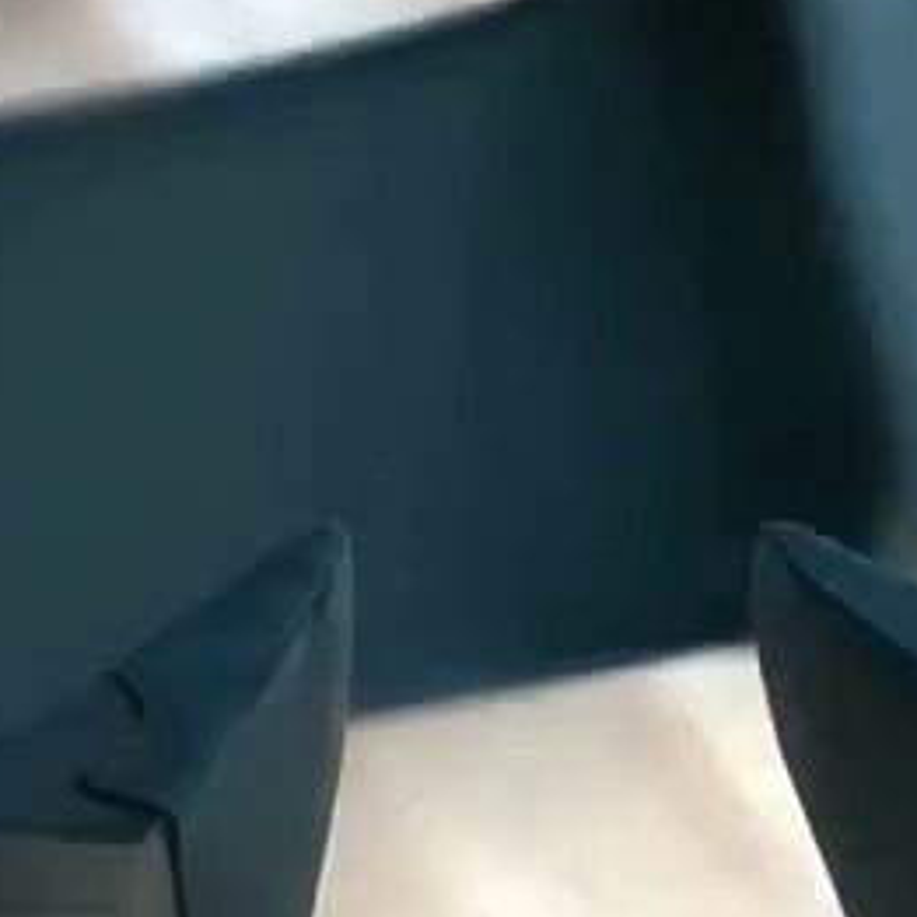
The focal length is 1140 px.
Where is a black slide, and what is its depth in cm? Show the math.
Pixel: (747, 229)
Opposite edges: (368, 43), (551, 672)
Size in pixels = √((551 − 368)² + (672 − 43)²) = 655 px
Actual size ≈ 9.6 cm
Distance = focal length × actual size ÷ size in pixels = 1140 × 9.6 ÷ 655 = 16.7 cm
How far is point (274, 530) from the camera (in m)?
0.155
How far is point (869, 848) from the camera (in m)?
0.083
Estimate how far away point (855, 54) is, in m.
0.134
